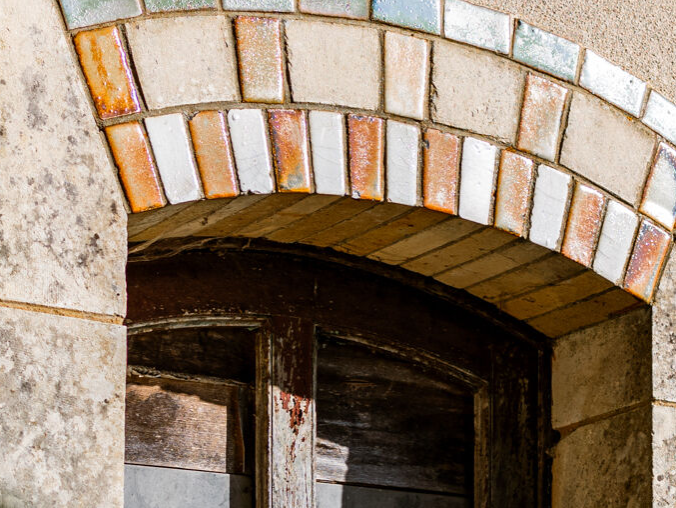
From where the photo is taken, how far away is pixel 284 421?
300 cm

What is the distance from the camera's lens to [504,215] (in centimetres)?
294

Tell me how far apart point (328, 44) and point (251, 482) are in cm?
79

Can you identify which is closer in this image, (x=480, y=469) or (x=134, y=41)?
(x=134, y=41)

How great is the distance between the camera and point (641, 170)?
3114mm

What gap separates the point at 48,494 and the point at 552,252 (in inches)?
41.2

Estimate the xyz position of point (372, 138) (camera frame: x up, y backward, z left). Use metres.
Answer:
(0.19, -2.83, -0.06)

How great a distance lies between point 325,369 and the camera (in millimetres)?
3114

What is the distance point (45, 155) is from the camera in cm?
257

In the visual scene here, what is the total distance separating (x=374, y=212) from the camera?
9.50 feet

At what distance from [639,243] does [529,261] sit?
203mm

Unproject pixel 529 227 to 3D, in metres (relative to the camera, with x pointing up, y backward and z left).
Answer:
(0.05, -2.96, -0.34)

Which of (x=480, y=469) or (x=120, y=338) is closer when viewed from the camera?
(x=120, y=338)

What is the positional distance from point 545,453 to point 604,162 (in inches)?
23.5

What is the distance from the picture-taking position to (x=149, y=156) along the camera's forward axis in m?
2.65

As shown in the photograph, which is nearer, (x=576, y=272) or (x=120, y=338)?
(x=120, y=338)

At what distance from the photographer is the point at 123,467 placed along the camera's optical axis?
8.44ft

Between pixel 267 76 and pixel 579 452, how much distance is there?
98 centimetres

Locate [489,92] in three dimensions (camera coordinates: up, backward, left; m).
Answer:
(0.28, -2.98, -0.27)

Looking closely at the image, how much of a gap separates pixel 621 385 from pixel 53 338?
1134 mm

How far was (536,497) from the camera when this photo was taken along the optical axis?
326 centimetres
